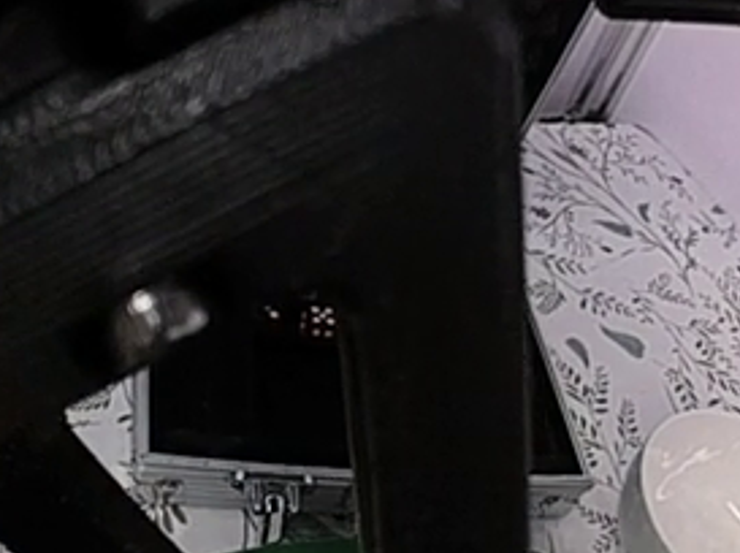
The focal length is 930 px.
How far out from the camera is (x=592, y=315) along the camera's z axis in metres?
0.555

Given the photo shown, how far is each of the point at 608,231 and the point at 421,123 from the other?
60.4cm

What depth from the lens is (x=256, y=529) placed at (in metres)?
0.364

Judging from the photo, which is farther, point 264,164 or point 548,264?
point 548,264

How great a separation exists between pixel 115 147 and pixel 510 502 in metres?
0.032

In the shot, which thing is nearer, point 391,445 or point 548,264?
point 391,445

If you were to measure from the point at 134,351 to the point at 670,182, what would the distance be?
716mm

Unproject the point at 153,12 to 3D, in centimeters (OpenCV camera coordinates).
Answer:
(-1.0, -1.2, 4.1)

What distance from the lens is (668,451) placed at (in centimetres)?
40.4

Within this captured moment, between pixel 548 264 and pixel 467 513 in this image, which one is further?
pixel 548 264

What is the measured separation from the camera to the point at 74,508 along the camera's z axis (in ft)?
0.277

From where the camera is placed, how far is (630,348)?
54.2 cm

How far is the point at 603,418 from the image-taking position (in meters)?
0.490

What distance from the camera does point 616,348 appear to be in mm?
537

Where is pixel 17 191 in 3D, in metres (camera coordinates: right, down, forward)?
(-0.018, -0.004, 0.044)

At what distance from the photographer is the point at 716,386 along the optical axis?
54.1 cm

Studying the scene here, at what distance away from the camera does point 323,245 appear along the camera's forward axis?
49 mm

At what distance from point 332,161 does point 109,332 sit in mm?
16

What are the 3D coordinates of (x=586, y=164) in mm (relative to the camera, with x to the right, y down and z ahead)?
(166, -86, 691)

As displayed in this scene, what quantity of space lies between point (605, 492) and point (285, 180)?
0.437 metres
